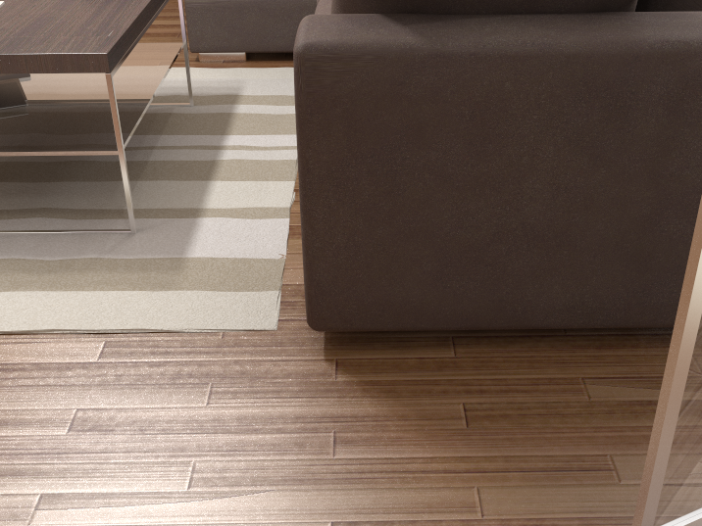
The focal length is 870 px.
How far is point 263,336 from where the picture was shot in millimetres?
2174

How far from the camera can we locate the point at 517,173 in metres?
1.86

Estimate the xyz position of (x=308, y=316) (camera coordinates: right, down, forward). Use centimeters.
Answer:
(-10, 13, 207)

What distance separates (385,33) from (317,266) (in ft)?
1.77

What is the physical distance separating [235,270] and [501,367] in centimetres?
82

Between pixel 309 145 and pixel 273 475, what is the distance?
684 millimetres

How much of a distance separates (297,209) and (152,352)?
32.3 inches

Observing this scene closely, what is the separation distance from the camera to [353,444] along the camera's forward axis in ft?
6.01

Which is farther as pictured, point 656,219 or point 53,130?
point 53,130

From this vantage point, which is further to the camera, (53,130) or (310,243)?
(53,130)

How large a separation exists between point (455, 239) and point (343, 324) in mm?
342

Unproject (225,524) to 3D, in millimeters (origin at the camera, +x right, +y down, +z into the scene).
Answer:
(-238, 494, 1646)

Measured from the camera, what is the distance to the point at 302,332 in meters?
2.19

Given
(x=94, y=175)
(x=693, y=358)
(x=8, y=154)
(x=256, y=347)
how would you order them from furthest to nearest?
1. (x=94, y=175)
2. (x=8, y=154)
3. (x=256, y=347)
4. (x=693, y=358)

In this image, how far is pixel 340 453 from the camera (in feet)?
5.93

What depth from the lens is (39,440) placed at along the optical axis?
6.11ft

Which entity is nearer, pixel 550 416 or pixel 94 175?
pixel 550 416

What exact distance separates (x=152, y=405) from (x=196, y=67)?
244 cm

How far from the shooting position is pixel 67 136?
2614mm

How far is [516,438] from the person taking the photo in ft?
6.02

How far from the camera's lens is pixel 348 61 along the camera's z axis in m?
1.74

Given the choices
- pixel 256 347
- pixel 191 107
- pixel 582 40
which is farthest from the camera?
pixel 191 107

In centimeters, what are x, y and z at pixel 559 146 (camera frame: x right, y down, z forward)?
(44, -25, 183)
